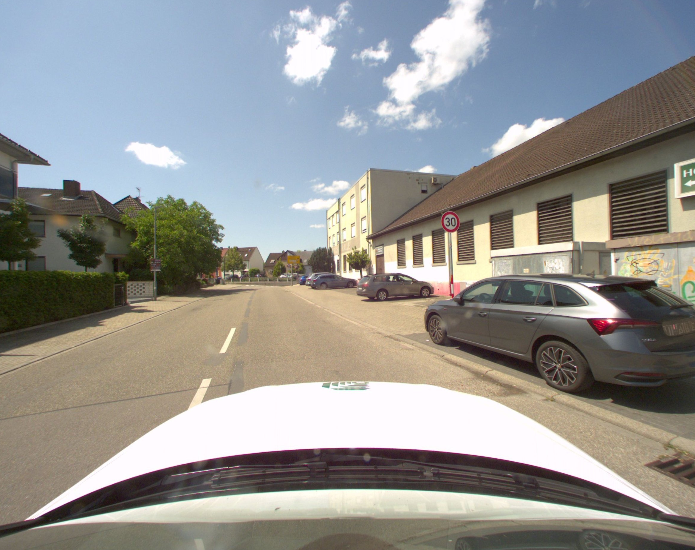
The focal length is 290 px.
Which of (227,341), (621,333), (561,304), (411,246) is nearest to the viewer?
(621,333)

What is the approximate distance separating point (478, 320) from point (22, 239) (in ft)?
49.0

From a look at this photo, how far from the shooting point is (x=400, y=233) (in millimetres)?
22378

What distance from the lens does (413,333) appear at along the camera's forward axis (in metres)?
7.25

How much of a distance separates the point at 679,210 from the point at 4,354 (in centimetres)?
1690

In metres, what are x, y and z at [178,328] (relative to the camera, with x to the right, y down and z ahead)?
(-5.36, 1.66, 9.05)

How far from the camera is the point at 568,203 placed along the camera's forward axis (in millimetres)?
10528

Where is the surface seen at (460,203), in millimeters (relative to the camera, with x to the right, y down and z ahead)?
(5712, -3570, 14768)

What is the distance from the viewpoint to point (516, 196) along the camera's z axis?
40.8ft

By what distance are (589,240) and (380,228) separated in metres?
19.5

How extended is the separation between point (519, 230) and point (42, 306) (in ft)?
59.8

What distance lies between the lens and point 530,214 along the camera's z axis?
1180 cm

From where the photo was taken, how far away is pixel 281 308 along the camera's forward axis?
13.3 m

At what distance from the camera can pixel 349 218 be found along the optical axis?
1372 inches

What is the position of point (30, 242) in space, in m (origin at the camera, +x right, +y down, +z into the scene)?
(-11.59, -1.19, 10.33)

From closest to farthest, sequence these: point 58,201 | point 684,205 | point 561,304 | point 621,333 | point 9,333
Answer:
point 621,333 < point 561,304 < point 684,205 < point 9,333 < point 58,201

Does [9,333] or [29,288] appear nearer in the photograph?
[9,333]

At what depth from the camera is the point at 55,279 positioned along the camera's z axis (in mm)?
10377

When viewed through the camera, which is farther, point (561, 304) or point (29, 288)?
point (29, 288)

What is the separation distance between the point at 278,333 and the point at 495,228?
11337 millimetres

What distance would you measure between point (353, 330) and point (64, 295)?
37.7ft

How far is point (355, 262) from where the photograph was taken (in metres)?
28.0
